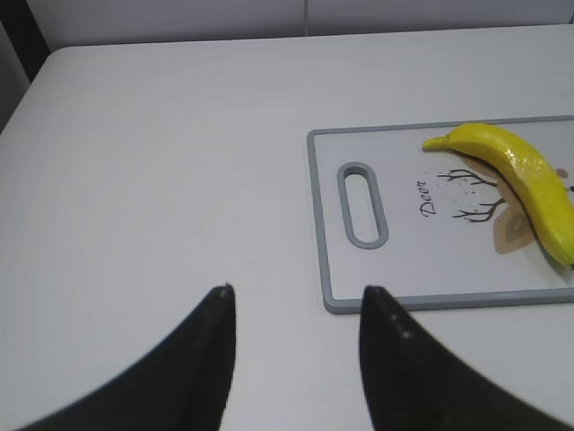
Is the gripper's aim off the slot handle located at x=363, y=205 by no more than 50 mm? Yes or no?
No
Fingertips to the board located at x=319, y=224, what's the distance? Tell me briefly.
313 mm.
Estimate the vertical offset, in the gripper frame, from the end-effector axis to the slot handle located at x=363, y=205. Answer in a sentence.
The gripper should go 86 mm down.
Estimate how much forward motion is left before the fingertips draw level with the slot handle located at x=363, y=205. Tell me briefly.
Estimated 316 mm.
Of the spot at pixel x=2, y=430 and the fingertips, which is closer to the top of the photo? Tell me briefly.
The fingertips are closer to the top edge than the spot at pixel x=2, y=430.
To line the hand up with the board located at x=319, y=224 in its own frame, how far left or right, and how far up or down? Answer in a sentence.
The gripper should go 26 mm right and 99 mm down.
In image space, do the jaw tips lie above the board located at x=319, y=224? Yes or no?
No.
